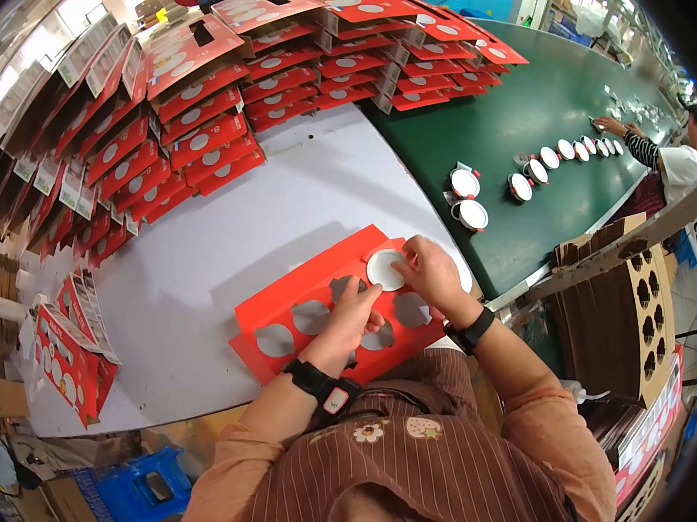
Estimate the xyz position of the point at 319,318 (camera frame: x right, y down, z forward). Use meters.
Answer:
(-0.056, 0.113, 0.517)

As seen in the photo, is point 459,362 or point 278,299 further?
point 459,362

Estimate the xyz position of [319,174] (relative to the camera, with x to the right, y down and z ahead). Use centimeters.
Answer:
(-6.9, -21.1, 62.7)

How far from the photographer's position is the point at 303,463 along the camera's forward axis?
202mm

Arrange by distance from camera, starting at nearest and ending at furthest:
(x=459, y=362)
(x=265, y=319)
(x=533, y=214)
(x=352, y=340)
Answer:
(x=352, y=340), (x=265, y=319), (x=459, y=362), (x=533, y=214)

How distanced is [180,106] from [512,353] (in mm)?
664

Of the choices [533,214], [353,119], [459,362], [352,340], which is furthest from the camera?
[353,119]

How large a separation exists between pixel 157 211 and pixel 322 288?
20.30 inches

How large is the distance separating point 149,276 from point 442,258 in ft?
2.30

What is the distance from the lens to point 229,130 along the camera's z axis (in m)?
0.46

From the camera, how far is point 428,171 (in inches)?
24.24

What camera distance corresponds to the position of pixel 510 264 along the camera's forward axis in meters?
0.54

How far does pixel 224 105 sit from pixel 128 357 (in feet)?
2.12

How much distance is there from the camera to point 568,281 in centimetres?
38.1

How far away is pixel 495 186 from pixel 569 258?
0.866 feet

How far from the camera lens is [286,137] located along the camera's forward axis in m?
0.67

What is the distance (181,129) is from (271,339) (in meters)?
0.46

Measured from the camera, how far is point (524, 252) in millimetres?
545

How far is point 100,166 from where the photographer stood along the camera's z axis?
327 millimetres

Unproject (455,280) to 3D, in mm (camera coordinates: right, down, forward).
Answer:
(168, 29, 396)

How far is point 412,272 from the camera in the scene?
0.42 meters

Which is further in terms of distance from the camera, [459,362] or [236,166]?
[236,166]
